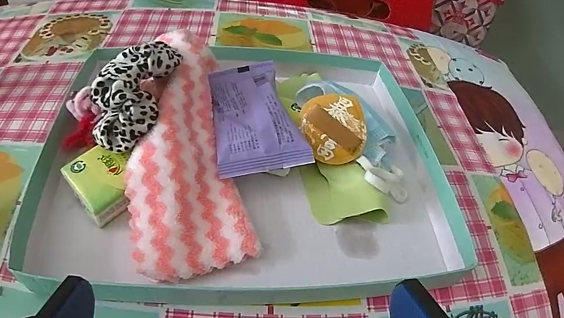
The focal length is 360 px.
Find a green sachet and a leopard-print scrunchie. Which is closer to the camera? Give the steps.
Green sachet: at (339, 197), depth ≈ 24.3 cm
Leopard-print scrunchie: at (128, 96), depth ≈ 20.5 cm
Comparison: 20.5 < 24.3
Closer to the camera: leopard-print scrunchie
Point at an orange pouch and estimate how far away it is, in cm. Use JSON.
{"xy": [334, 127], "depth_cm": 24.2}
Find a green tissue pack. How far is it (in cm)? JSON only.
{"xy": [97, 180], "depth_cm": 21.6}
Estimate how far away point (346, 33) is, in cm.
42.1
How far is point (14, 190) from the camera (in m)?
0.238
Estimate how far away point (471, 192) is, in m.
0.265
